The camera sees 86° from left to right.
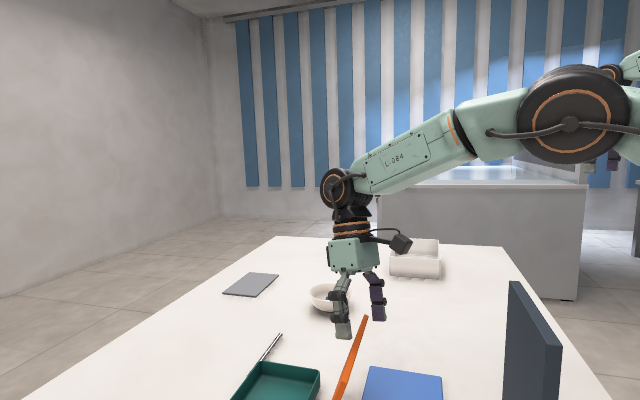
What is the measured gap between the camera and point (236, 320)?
0.920m

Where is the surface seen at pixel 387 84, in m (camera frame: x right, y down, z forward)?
(0.956, -1.635, 4.855)

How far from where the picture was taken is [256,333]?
0.853m

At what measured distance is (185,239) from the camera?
4.624 meters

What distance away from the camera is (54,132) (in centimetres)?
331.5

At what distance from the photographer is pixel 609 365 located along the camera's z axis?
71.53 inches

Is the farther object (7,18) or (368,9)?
(368,9)

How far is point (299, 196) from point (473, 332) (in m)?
4.765

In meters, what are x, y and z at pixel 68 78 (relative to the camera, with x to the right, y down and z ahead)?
(-2.521, -1.218, 3.437)

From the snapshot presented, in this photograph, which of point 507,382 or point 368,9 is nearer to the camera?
point 507,382

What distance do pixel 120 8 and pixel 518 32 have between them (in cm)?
483.4

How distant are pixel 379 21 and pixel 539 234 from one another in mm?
3556

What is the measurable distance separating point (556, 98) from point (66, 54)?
4343 millimetres

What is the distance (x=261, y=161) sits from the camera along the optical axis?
18.424 ft

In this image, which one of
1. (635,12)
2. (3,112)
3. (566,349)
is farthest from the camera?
(635,12)

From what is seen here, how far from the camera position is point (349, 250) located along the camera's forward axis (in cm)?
53.0

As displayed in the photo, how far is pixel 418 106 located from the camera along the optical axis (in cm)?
478.5

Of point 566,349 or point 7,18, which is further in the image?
point 7,18

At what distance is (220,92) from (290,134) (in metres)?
1.424

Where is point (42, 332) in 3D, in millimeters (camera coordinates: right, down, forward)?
(-1900, 907, 2349)

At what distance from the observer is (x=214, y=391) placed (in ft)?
2.149

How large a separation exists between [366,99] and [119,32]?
317.9cm

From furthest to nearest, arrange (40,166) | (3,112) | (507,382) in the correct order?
(40,166)
(3,112)
(507,382)
